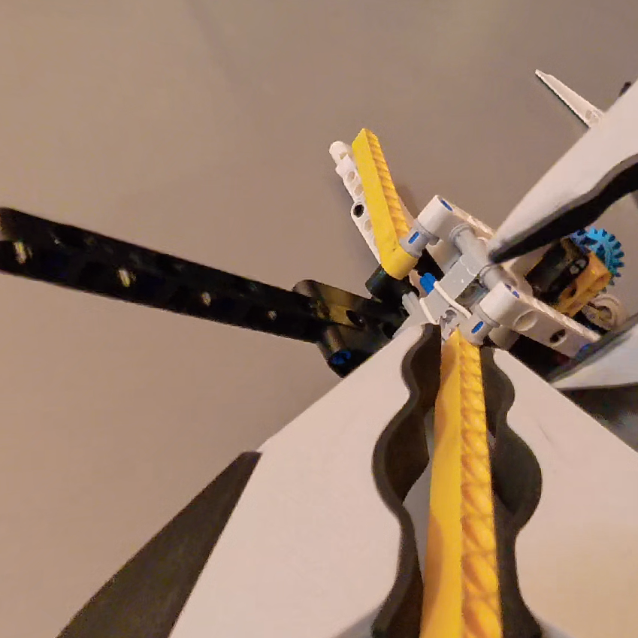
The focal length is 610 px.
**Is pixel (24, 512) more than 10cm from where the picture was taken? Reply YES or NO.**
YES

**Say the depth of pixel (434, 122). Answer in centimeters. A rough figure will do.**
32cm

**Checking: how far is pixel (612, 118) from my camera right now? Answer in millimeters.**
132mm

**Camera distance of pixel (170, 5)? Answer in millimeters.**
343mm

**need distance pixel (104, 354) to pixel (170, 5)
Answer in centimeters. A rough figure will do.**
21cm

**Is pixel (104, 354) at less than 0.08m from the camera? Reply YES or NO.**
NO

